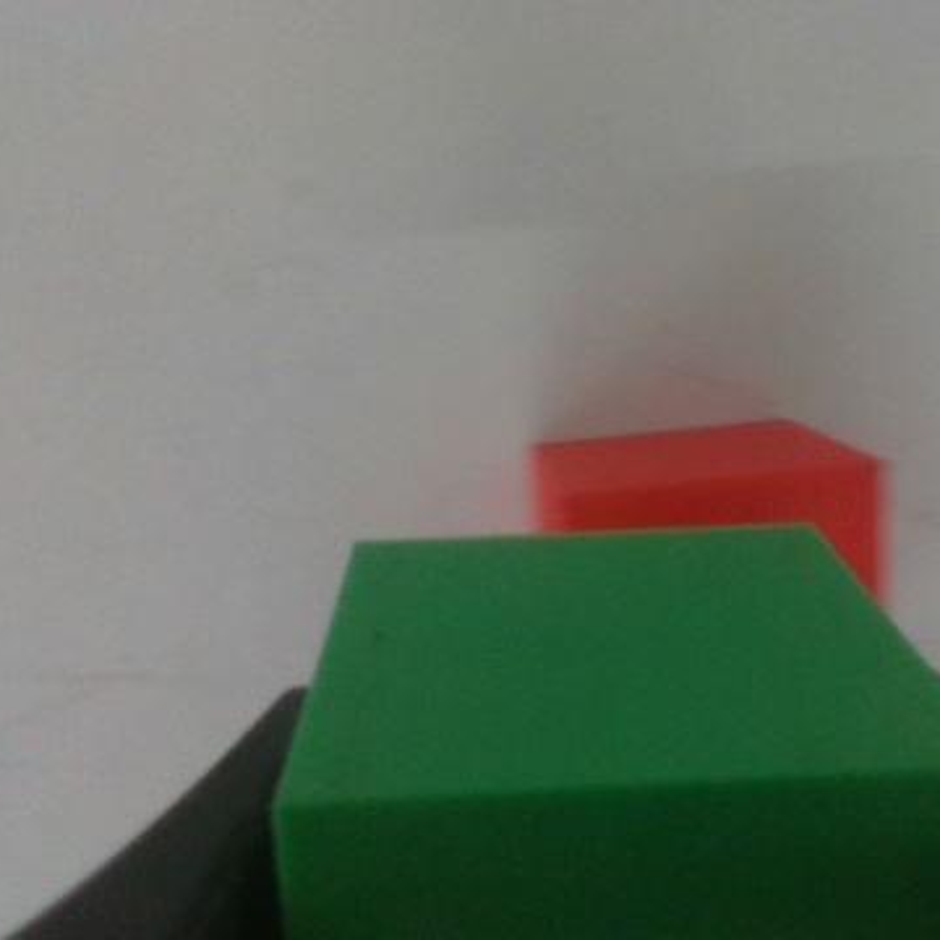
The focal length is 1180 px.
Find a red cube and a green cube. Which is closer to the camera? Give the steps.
Red cube: pixel (732, 484), depth ~ 19.0 cm
Green cube: pixel (641, 742), depth ~ 9.2 cm
Depths: 9.2 < 19.0
Closer: green cube
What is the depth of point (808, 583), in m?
0.131
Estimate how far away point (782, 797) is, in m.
0.089
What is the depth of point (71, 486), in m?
0.213
